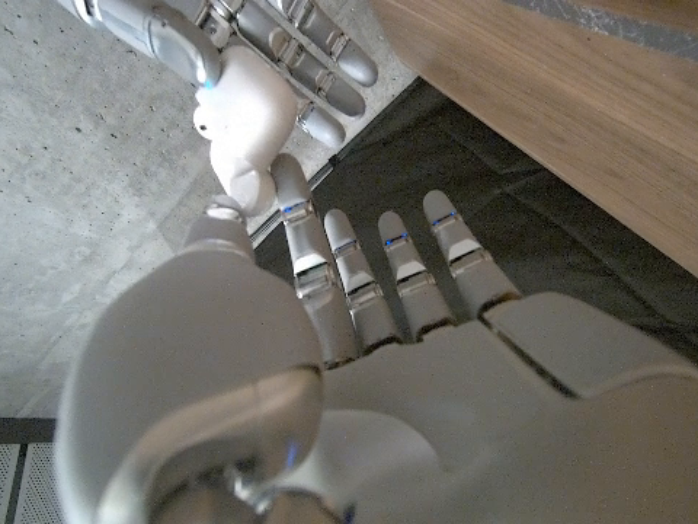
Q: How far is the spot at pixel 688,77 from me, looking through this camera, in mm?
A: approximately 234 mm
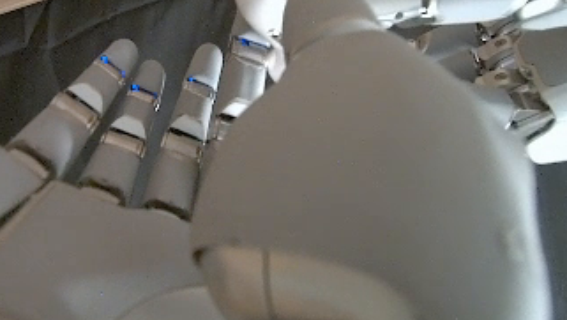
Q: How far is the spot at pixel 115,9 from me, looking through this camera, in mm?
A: approximately 529 mm
